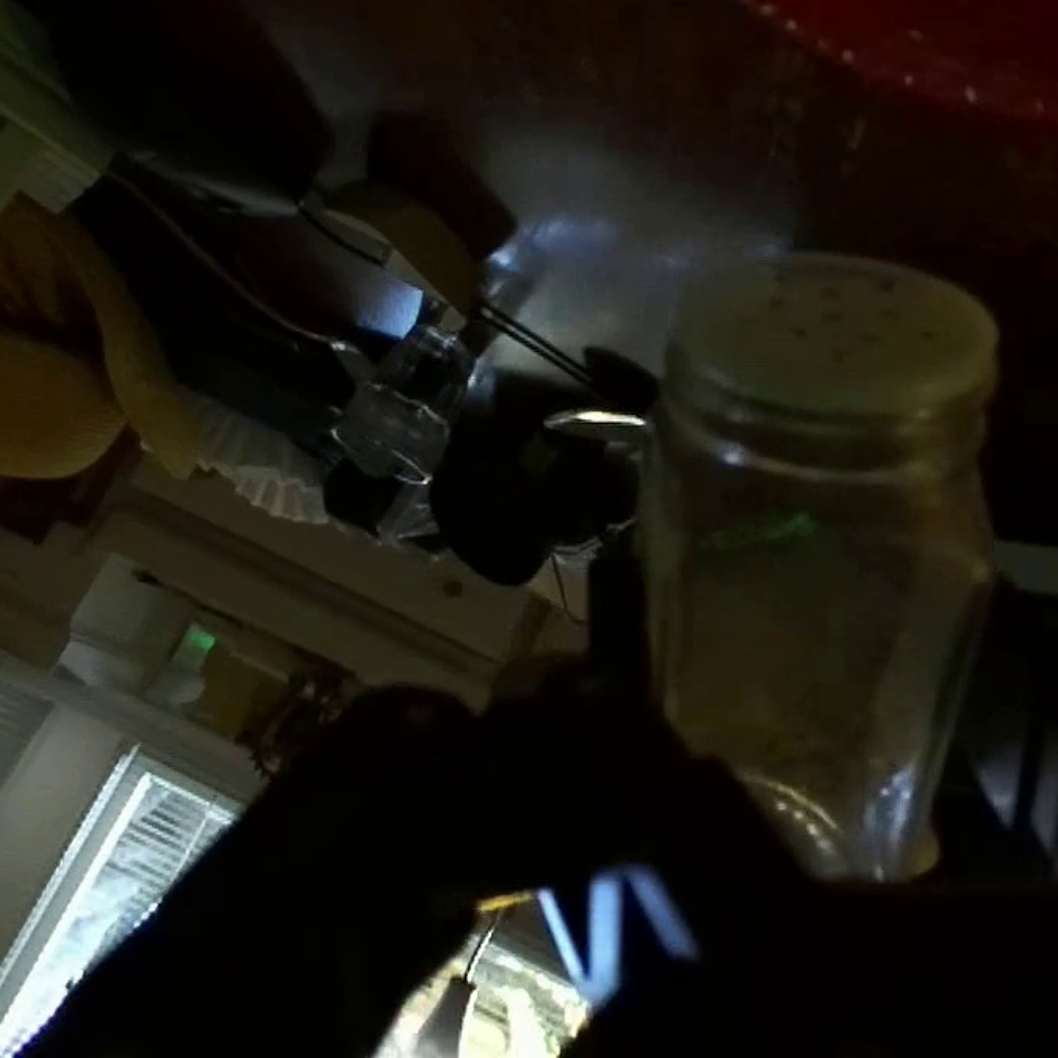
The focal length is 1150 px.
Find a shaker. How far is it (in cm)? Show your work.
Pixel: (820, 589)
Endpoints: (640, 558), (992, 575)
Size in pixels = √((992 - 640)² + (575 - 558)²) = 352 px
Actual size ≈ 4.5 cm
Distance = focal length · actual size / size in pixels = 1150 · 4.5 / 352 = 14.7 cm
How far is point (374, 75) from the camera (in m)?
0.37
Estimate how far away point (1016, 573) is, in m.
0.40
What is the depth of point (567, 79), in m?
0.33
